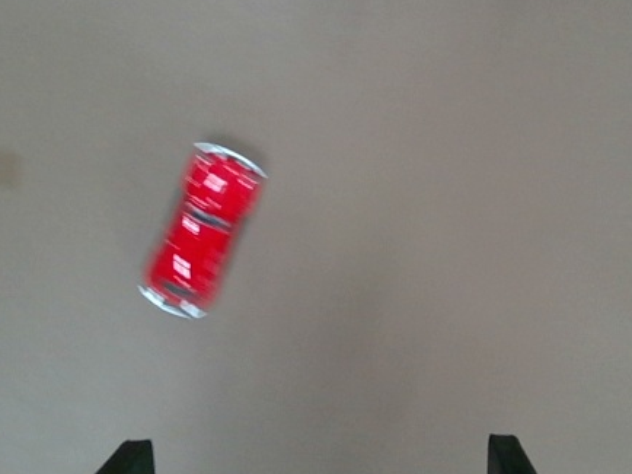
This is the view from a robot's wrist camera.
From where the camera stands, is pixel (383,362) or pixel (248,8) closer?
A) pixel (383,362) B) pixel (248,8)
=> B
how far away is pixel (516,181) from the camera in this shot
A) 16.2 inches B) 3.7 inches C) 7.8 inches D) 1.8 inches
=> A
What distance is pixel (476,22) from the camera at?
A) 14.9 inches B) 7.2 inches
=> A
Could you estimate how far pixel (10,336) is from the camera?
A) 142.6 inches B) 68.1 inches C) 15.5 inches D) 32.5 inches
=> C
Give me the range from the camera to pixel (242,395).
A) 4.9 inches B) 2.6 inches C) 16.8 inches D) 9.0 inches
=> C
Estimate, in the real 3D scene, the distance from pixel (248,8) to pixel (516,181).
A) 1.9 inches B) 8.8 inches C) 0.9 inches D) 4.1 inches
=> B
Roughly how far is pixel (10,336) from pixel (476,22) in the actual scene?
A) 29.0 inches B) 15.0 inches C) 107.9 inches D) 55.9 inches
=> B
